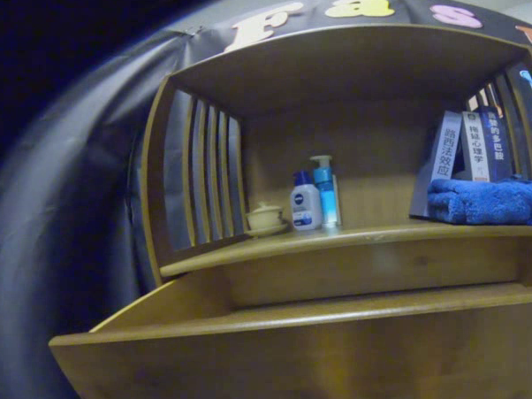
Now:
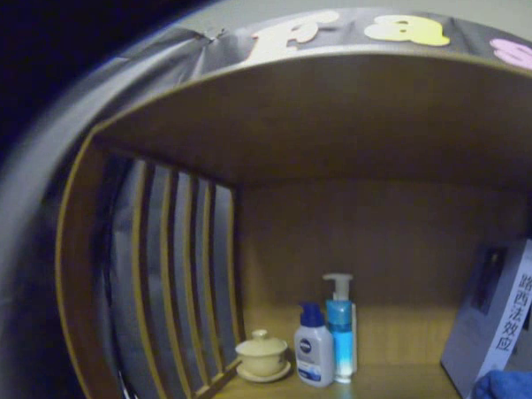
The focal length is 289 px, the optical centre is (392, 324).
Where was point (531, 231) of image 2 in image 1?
hidden
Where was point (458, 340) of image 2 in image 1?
[417, 189]
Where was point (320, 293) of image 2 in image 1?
[308, 168]
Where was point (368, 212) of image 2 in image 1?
[339, 120]
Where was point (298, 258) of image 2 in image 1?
[290, 155]
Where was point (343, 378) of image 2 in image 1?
[330, 224]
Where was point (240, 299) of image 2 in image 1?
[246, 189]
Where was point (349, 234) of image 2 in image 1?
[327, 135]
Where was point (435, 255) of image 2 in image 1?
[392, 141]
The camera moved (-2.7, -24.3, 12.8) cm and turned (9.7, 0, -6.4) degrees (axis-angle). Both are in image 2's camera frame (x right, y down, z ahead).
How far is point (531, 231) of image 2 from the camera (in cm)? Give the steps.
In image 1: hidden, so can't triangulate
Depth ≈ 47.1 cm
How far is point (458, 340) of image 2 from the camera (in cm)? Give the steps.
In image 1: (417, 189)
Lens distortion: too large to triangulate
Depth ≈ 47.0 cm
